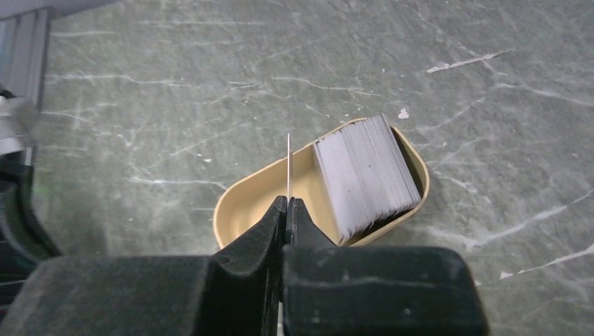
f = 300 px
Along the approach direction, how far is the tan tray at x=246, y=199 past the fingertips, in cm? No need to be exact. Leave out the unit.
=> 8
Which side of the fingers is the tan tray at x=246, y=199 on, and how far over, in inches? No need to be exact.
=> left: 2
